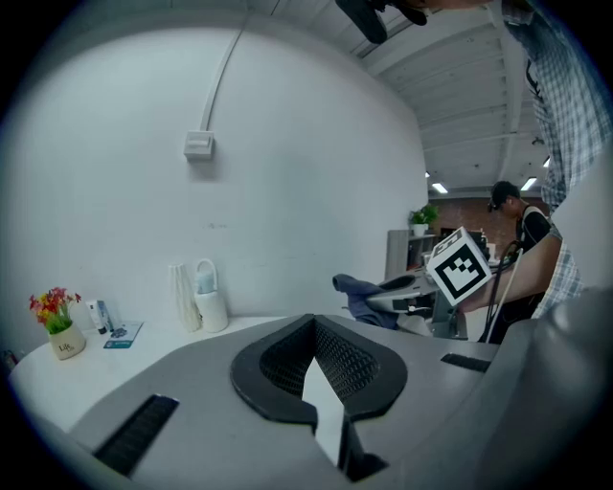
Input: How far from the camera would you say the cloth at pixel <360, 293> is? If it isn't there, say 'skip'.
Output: About 240 mm.
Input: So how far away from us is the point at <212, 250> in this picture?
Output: About 426 mm from the camera.
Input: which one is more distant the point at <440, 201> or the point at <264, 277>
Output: The farther one is the point at <440, 201>.
